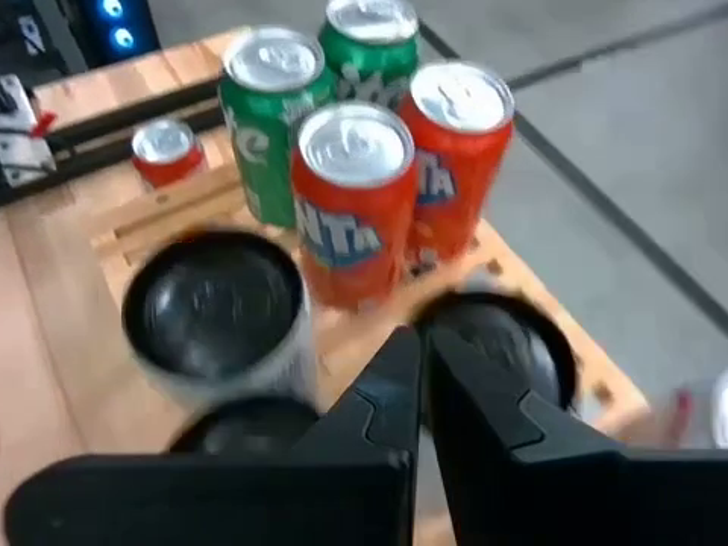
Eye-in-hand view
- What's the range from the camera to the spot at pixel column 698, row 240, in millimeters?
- The spot at pixel column 698, row 240 sits about 1645 mm away.
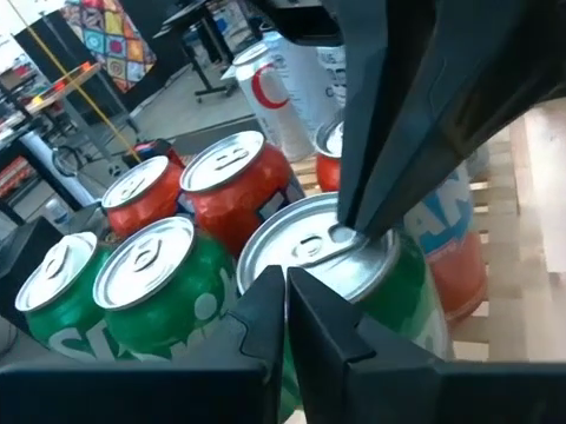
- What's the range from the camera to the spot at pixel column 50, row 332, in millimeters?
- The spot at pixel column 50, row 332 sits about 183 mm away.
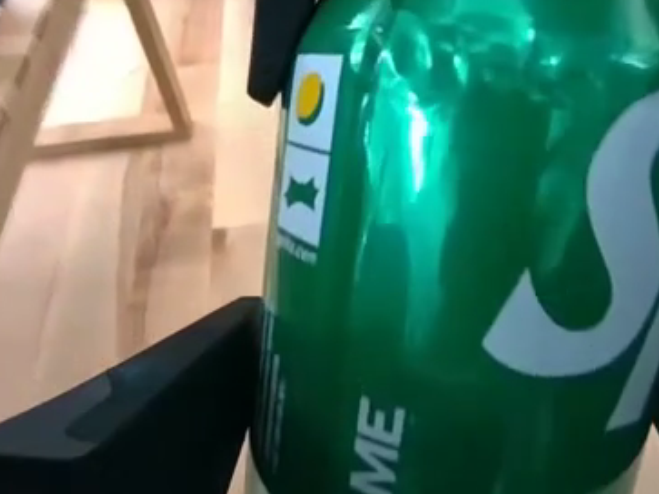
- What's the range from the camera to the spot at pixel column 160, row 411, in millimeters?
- The spot at pixel column 160, row 411 sits about 71 mm away.
